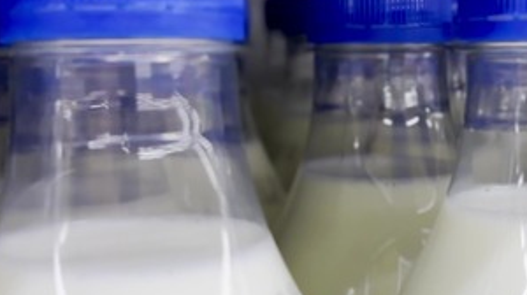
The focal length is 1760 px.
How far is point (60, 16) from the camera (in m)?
0.284
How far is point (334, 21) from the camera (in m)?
0.380
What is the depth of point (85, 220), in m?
0.310
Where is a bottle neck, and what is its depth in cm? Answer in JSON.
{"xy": [125, 132], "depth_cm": 31.1}
